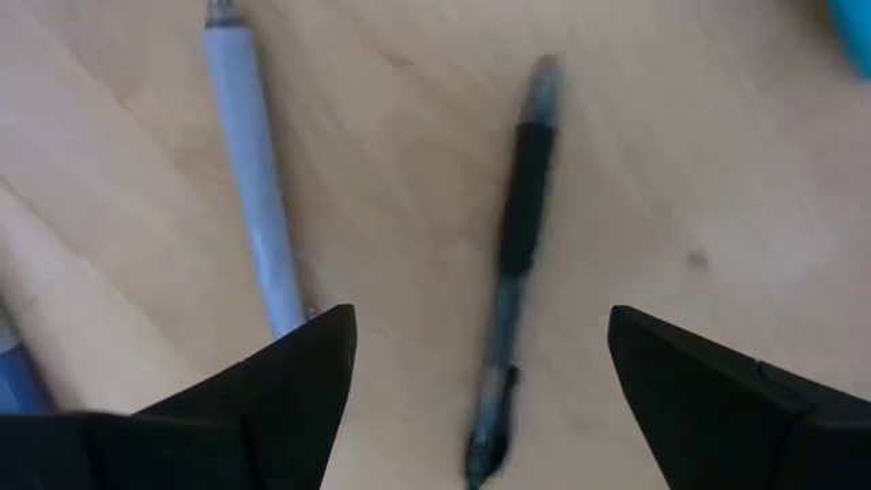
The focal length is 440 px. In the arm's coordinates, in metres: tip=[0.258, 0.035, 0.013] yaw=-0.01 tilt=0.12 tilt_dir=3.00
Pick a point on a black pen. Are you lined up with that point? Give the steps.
Black pen: at (511, 294)
Going straight down, the gripper lands at: (481, 286)
Error right in the image ~ 0.009 m
Error up in the image ~ -0.001 m
Image right, in the arm's axes = (cos(yaw), sin(yaw)) = (cos(-0.01), sin(-0.01)) = (1.000, -0.010)
Image up, in the arm's axes = (-sin(yaw), cos(yaw)) = (0.010, 1.000)
Move = error right * image right + error up * image up = 0.009 * (1.000, -0.010) + (-0.001) * (0.010, 1.000) = (0.009, -0.001) m
Goal = tip + move = (0.258, 0.035) + (0.009, -0.001) = (0.267, 0.034) m
Distance to move = sqrt(0.009**2 + (-0.001)**2) = 0.009 m
Lined up (within 0.02 m)? 0.009 < 0.02, so yes
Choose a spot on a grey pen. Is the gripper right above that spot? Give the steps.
Grey pen: at (252, 198)
Going straight down, the gripper lands at: (481, 286)
Error right in the image ~ -0.061 m
Error up in the image ~ 0.027 m
Image right, in the arm's axes = (cos(yaw), sin(yaw)) = (cos(-0.01), sin(-0.01)) = (1.000, -0.010)
Image up, in the arm's axes = (-sin(yaw), cos(yaw)) = (0.010, 1.000)
Move = error right * image right + error up * image up = -0.061 * (1.000, -0.010) + 0.027 * (0.010, 1.000) = (-0.061, 0.028) m
Goal = tip + move = (0.258, 0.035) + (-0.061, 0.028) = (0.197, 0.063) m
Distance to move = sqrt((-0.061)**2 + 0.028**2) = 0.067 m
Lined up (within 0.02 m)? 0.067 >= 0.02, so no
